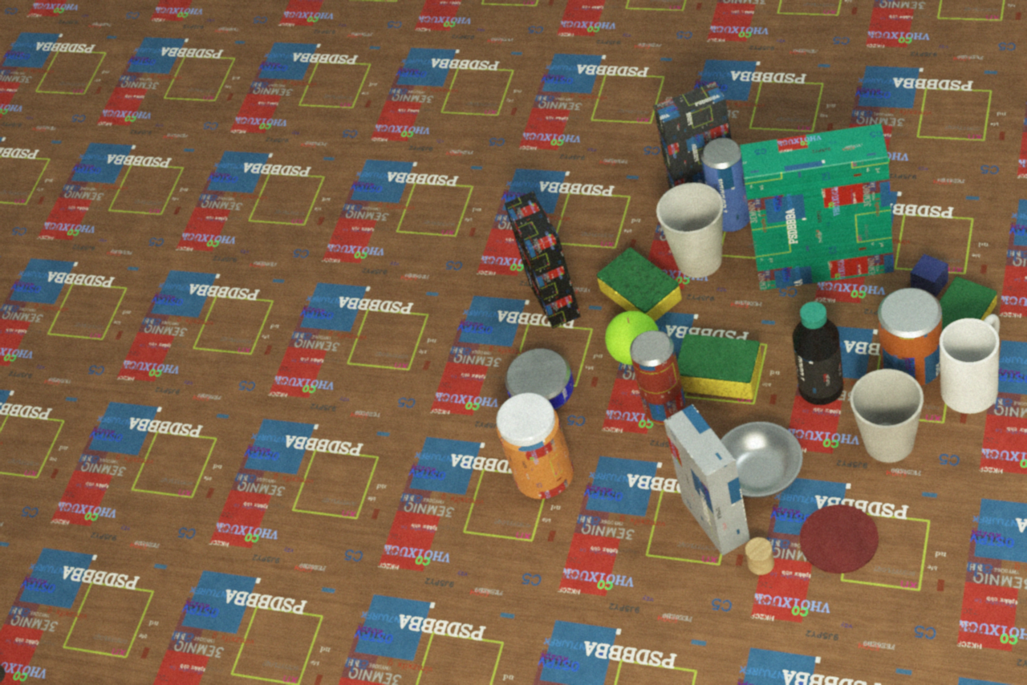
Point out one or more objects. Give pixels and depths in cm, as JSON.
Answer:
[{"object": "can", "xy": [727, 180], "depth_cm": 230.1}]

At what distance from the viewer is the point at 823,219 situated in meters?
2.208

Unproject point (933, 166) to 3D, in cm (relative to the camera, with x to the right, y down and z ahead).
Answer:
(56.1, -23.5, 238.4)

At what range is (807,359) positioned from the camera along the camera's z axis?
212.3 centimetres

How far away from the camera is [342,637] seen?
2.129 m

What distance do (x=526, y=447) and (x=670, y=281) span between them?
34.7 centimetres

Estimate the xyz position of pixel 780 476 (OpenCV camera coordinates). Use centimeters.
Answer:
(31.9, 16.1, 213.8)

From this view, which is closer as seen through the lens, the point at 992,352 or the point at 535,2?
the point at 992,352

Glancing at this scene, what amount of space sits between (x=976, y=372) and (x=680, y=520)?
387 millimetres

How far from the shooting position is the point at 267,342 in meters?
2.430

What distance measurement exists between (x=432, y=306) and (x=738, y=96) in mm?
537

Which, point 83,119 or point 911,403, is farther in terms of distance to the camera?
point 83,119

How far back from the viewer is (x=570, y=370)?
226.1 centimetres

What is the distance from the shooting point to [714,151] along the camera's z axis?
7.536 feet

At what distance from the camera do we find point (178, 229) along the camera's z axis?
2594 mm

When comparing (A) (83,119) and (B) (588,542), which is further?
(A) (83,119)

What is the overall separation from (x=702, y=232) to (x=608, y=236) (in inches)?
7.73

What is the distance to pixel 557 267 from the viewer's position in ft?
7.418
